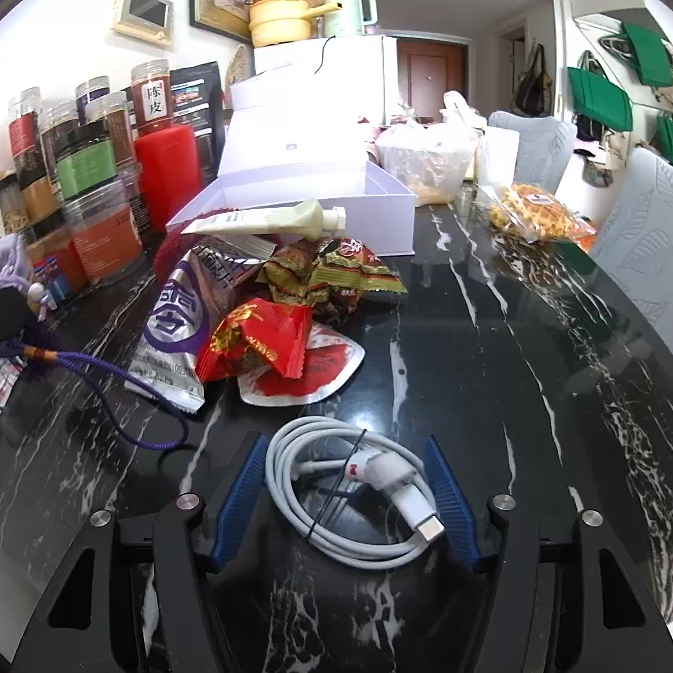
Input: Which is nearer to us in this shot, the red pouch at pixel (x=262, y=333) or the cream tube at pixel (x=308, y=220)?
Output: The red pouch
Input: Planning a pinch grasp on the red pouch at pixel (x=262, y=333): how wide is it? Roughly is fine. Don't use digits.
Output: Thirty-four millimetres
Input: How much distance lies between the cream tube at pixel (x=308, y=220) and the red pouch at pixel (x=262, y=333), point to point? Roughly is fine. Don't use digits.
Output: Seventy-eight millimetres
